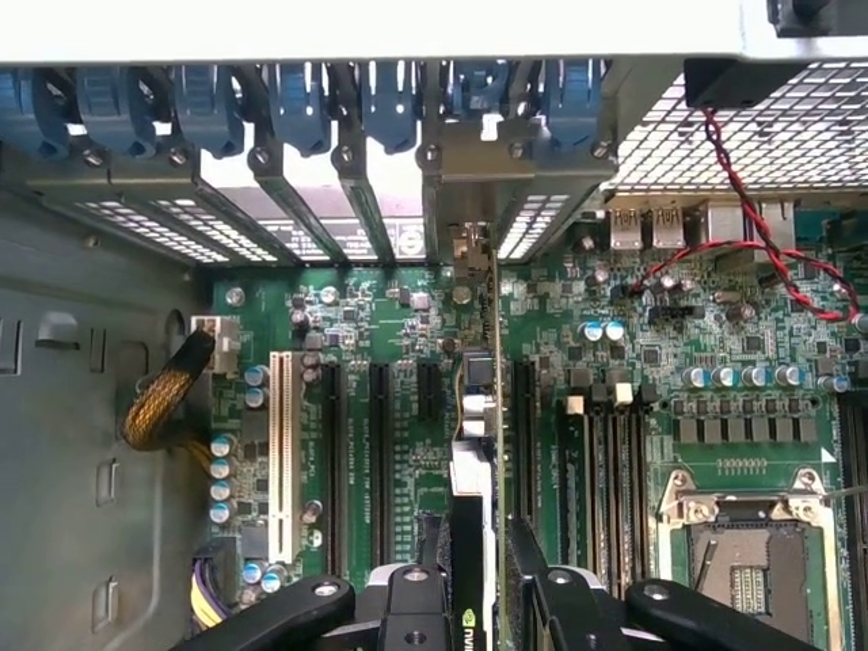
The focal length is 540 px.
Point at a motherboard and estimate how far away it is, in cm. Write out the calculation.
Pixel: (673, 437)
Endpoints: (213, 403), (842, 450)
Size in pixels = √((842 - 213)² + (450 - 403)²) = 631 px
Actual size ≈ 27.6 cm
Depth = focal length × actual size / size in pixels = 540 × 27.6 / 631 = 23.6 cm
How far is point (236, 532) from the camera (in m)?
0.23
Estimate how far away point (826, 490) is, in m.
0.23
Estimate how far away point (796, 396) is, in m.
0.23
